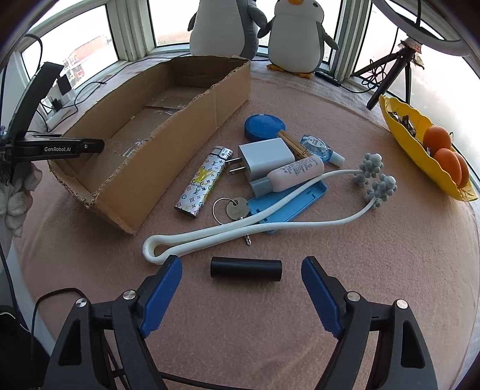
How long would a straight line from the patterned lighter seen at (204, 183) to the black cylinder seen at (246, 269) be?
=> 3.3 in
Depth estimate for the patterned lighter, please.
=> 6.5 in
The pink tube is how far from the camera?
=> 6.0 in
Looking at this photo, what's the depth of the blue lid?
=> 7.7 in
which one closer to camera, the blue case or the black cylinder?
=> the black cylinder
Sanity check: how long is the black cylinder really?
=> 2.0 in
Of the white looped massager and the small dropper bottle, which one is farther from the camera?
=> the small dropper bottle
